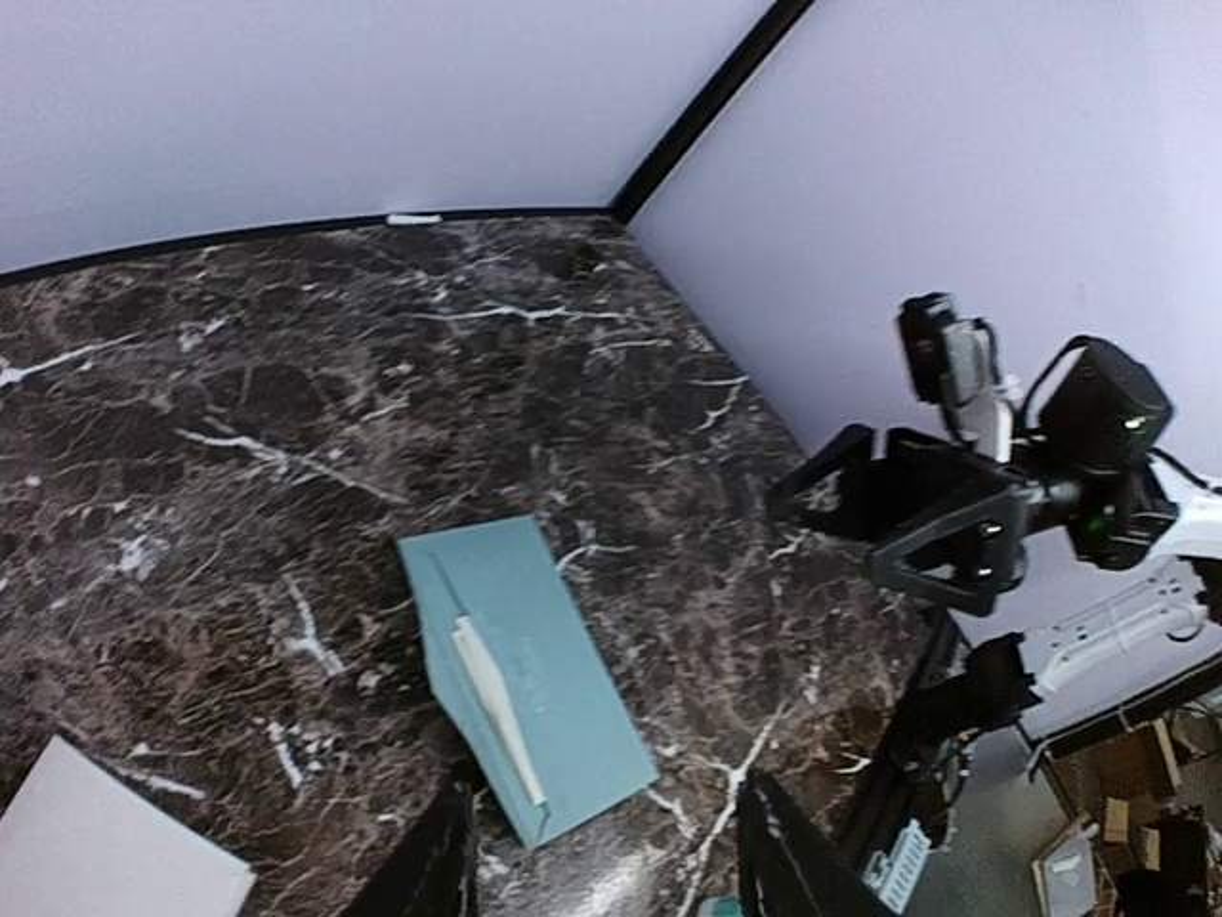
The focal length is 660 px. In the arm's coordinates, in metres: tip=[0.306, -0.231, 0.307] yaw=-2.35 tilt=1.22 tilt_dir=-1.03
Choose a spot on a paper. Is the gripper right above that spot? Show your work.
Paper: pixel (86, 849)
Spot straight below the gripper: (306, 872)
Gap right in the picture ≈ -0.116 m
Gap up in the picture ≈ -0.020 m, after correcting for the viewing angle (in raw pixels, the point is above the landing spot)
Picture right, in the arm's axes = (cos(yaw), sin(yaw)) = (cos(-2.35), sin(-2.35)) = (-0.703, -0.711)
Picture up, in the arm's axes = (-sin(yaw), cos(yaw)) = (0.711, -0.703)
Move = gap right × picture right + gap up × picture up = -0.116 × (-0.703, -0.711) + (-0.020) × (0.711, -0.703) = (0.067, 0.097) m
Goal = tip + move = (0.306, -0.231) + (0.067, 0.097) = (0.373, -0.134) m
Length of the move = √(0.067² + 0.097²) = 0.118 m
Lined up (within 0.02 m)? 0.118 ≥ 0.02, so no
